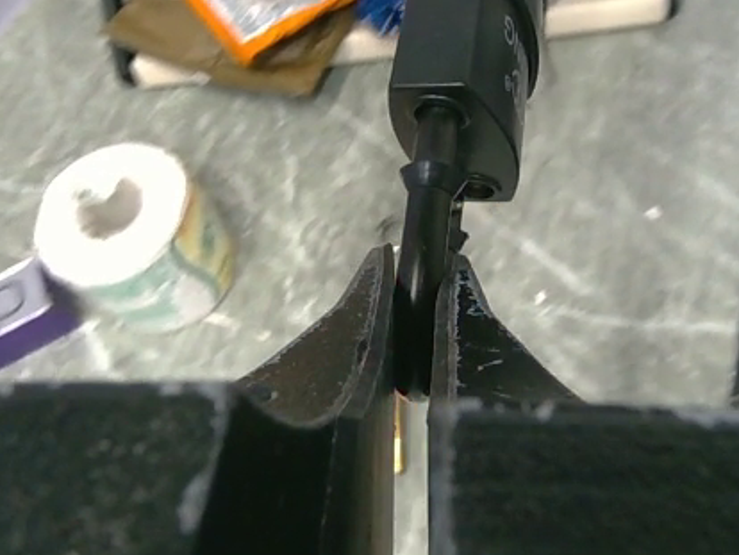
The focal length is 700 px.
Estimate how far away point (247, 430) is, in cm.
3.9
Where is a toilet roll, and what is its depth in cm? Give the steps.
Position in the image: (129, 234)
Edges: (65, 168), (209, 312)
Size in pixels = √((209 − 65)² + (312 − 168)²) = 204 px
Physical size ≈ 13.5 cm
Depth = focal length × physical size ÷ size in pixels = 700 × 13.5 ÷ 204 = 46.3 cm
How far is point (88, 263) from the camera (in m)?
0.425
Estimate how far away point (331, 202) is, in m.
0.542
